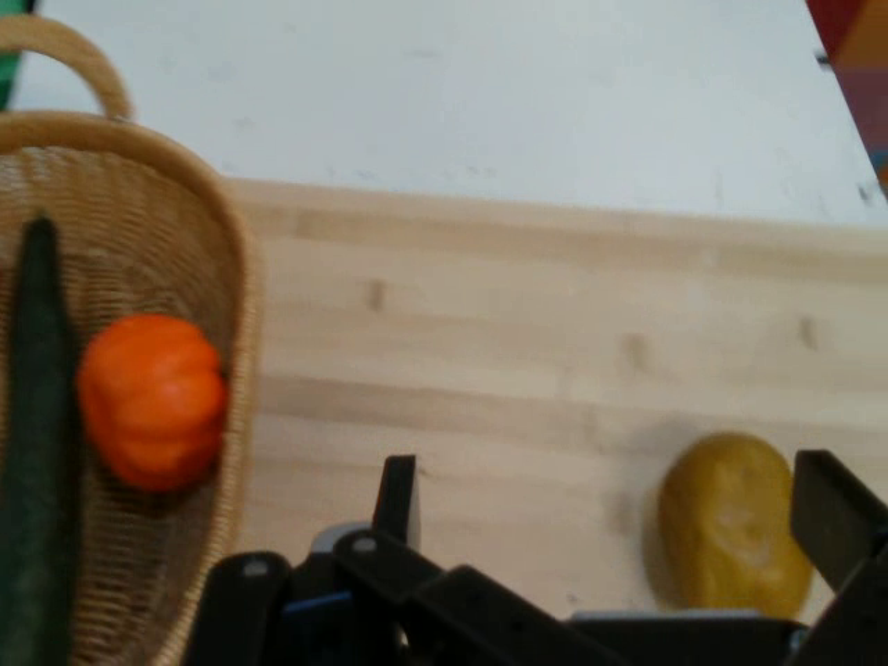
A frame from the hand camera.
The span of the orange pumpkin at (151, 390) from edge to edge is 0.069 meters.
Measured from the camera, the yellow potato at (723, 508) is 0.373 meters away.
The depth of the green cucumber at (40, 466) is 0.376 meters.
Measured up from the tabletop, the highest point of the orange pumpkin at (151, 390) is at 0.085 meters.
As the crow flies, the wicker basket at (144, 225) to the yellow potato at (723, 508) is 0.345 meters.
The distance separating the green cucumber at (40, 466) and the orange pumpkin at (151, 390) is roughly 0.062 meters.
